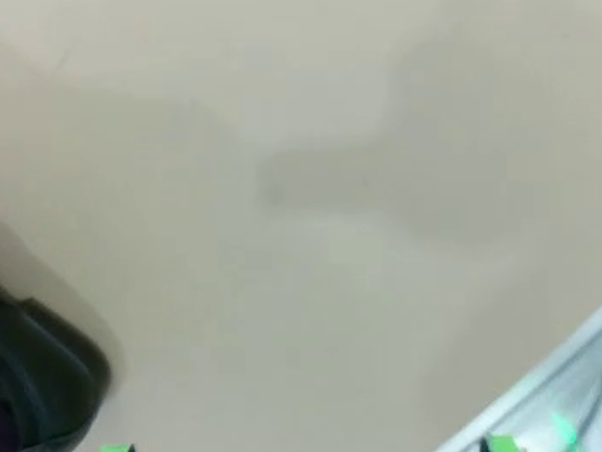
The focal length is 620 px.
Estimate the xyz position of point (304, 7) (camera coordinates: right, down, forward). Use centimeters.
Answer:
(0.2, -11.6, 31.9)

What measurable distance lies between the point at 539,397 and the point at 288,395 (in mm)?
249

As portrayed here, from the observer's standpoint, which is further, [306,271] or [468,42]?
[306,271]

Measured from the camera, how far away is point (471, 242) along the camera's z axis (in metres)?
0.34

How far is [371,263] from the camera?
0.34 meters

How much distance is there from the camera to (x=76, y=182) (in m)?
0.35

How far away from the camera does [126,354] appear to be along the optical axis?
36.6cm

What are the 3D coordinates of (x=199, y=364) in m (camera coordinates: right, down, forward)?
(-0.061, 0.082, 0.365)

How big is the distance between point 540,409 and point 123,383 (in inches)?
13.55

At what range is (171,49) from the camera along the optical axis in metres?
0.33

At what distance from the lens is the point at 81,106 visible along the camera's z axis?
33.6 centimetres

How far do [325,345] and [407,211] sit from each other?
0.09 meters

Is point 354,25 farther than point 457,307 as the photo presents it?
No

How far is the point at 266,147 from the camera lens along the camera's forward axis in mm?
336

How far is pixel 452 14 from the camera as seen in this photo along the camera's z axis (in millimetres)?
315

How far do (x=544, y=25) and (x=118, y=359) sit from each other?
315mm

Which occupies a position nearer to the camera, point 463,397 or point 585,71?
point 585,71

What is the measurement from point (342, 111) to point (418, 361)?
0.15 meters

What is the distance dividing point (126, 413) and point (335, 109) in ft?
0.74

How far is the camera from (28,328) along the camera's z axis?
0.32m

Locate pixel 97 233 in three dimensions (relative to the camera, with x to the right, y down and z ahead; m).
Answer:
(-0.118, 0.003, 0.351)
